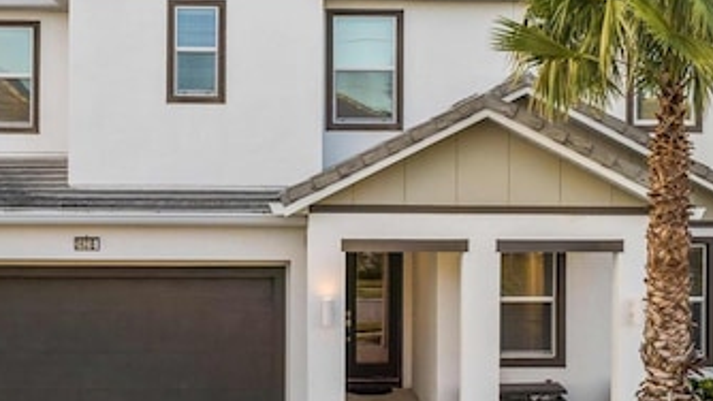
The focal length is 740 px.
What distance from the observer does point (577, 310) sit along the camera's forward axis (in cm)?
1176

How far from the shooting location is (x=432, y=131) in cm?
934

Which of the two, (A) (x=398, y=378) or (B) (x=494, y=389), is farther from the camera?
(A) (x=398, y=378)

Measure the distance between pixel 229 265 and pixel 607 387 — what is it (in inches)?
240

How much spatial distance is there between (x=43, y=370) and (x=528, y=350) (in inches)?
293

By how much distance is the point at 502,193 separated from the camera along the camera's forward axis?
9.74 metres

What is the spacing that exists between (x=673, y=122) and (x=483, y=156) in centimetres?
242

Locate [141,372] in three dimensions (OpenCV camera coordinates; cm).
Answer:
(-324, 258, 1094)

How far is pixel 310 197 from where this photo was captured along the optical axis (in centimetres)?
940

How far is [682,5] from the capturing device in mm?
7569

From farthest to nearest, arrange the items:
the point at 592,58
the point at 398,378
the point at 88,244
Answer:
1. the point at 398,378
2. the point at 88,244
3. the point at 592,58

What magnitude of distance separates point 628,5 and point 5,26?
9.76 metres

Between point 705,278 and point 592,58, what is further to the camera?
point 705,278

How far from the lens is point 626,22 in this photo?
7671 millimetres

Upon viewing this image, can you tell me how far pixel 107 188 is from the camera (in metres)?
11.0

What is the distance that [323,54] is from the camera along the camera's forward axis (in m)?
11.7

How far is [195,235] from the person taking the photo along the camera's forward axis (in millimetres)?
10623

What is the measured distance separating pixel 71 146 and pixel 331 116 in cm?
414

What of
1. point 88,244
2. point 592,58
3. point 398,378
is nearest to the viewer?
point 592,58

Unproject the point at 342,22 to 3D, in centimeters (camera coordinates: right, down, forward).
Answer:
(-25, -294, 1218)

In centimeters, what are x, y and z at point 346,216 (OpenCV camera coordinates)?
(-14, 20, 961)

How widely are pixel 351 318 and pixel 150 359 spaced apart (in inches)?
143
